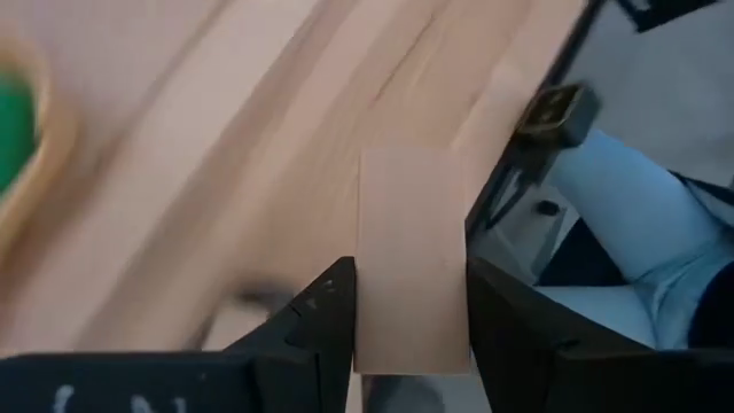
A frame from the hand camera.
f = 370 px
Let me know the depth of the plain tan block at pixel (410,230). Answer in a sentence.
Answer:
Seen from the camera, the plain tan block at pixel (410,230) lies at a depth of 9.9 centimeters.
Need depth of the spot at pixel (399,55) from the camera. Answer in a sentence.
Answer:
The spot at pixel (399,55) lies at roughly 28.4 centimeters from the camera.
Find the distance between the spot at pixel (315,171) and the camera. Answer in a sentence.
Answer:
The depth of the spot at pixel (315,171) is 26.1 centimeters.
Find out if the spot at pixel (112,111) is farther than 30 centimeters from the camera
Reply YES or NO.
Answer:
NO.
